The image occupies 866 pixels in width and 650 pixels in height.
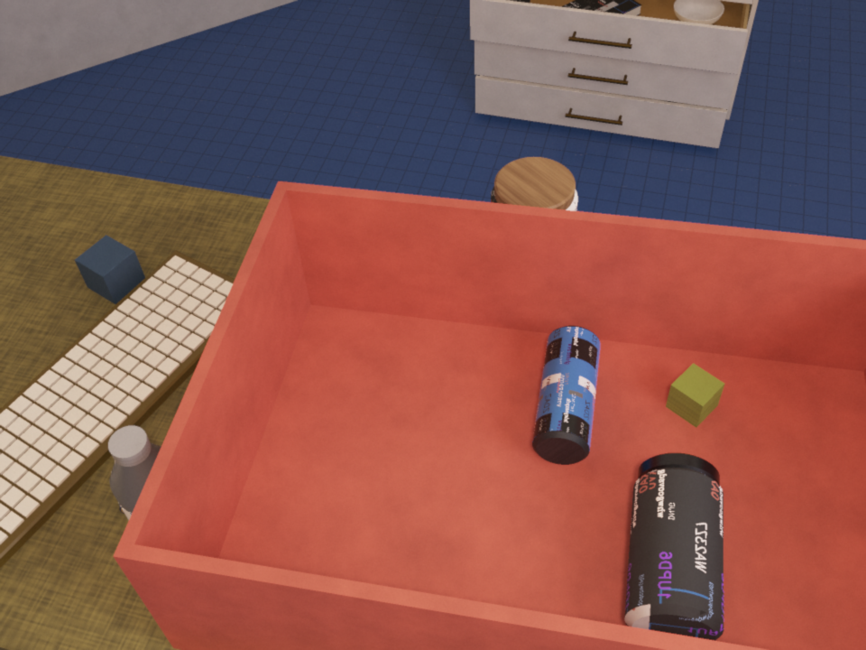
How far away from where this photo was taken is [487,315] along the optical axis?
3.266 feet

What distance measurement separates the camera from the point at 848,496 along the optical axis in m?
0.861

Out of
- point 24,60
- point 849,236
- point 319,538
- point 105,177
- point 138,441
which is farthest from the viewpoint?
point 24,60

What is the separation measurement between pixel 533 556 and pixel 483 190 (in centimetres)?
180.5

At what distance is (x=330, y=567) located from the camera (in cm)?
83.8

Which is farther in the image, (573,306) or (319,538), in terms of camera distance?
(573,306)

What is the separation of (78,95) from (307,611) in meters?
2.601

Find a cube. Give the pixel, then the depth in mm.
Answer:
[110, 269], 1025 mm

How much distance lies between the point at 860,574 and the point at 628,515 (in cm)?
19.9

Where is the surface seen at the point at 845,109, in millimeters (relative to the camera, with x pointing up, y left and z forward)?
(615, -1179, 2707)

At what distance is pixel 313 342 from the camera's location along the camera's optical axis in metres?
1.004

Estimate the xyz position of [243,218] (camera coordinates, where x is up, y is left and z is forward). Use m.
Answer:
(0.128, 0.228, 1.137)

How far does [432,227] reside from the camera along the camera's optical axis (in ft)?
2.989

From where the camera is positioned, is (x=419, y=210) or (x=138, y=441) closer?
(x=138, y=441)

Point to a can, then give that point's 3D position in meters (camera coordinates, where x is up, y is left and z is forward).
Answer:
(566, 395), at (-0.066, -0.125, 0.881)

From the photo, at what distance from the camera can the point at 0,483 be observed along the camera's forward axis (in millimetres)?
892

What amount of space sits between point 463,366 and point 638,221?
0.236 m

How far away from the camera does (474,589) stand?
820 mm

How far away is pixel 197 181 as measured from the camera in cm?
262.3
